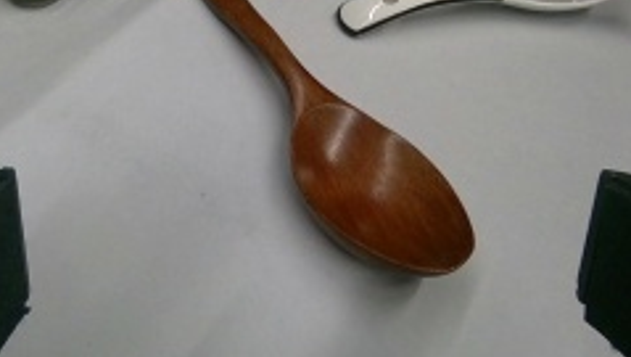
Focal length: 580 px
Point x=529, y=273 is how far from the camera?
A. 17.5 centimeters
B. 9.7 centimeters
A. 17.5 centimeters
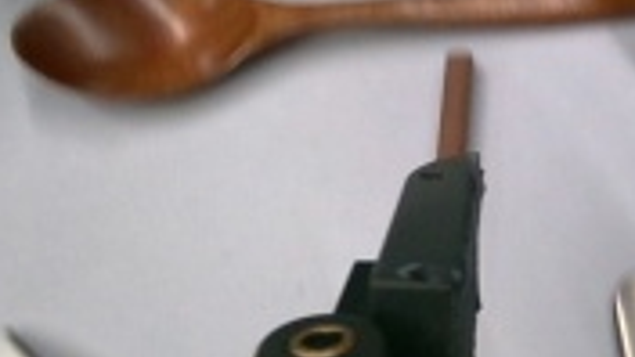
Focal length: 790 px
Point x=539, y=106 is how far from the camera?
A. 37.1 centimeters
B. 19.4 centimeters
B. 19.4 centimeters
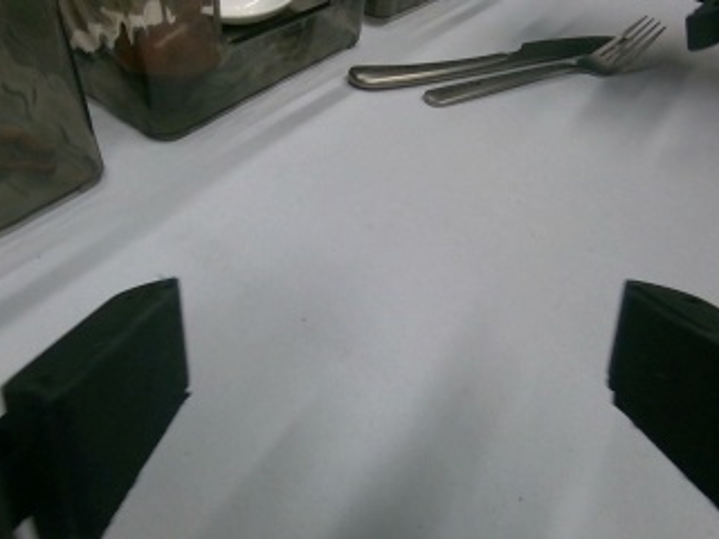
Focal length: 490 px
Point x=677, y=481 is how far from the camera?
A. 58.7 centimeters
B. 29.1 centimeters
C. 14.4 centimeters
C. 14.4 centimeters
